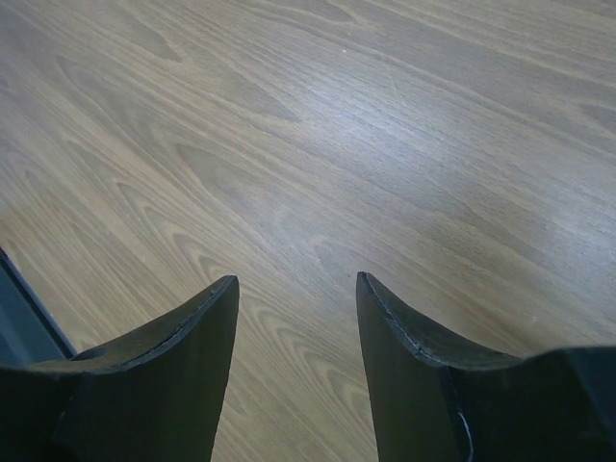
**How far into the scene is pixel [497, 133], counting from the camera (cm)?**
20.6

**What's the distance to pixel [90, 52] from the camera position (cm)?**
38.0

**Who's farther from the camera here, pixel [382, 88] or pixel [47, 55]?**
pixel [47, 55]

